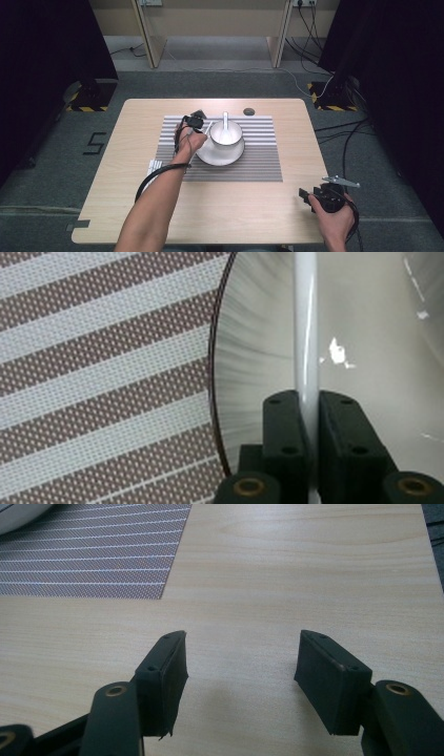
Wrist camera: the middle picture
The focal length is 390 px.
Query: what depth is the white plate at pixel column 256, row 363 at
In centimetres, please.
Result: I'd say 12.5 cm.
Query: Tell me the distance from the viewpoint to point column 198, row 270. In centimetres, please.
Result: About 14.9 cm from the camera.
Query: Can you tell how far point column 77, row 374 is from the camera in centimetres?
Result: Roughly 14.8 cm.
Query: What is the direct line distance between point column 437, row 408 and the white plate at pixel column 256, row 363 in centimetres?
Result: ~6.4 cm
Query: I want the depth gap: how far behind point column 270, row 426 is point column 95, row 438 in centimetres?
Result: Close to 5.9 cm.
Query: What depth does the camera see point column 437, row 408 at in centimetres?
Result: It's 12.6 cm away.
